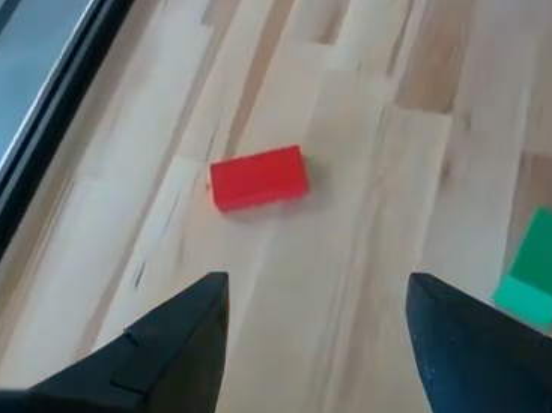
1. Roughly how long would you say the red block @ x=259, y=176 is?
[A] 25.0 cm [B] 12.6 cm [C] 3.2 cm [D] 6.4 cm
[D]
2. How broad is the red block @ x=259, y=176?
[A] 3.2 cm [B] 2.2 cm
[A]
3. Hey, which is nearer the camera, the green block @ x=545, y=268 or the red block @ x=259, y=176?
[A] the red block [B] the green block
[B]
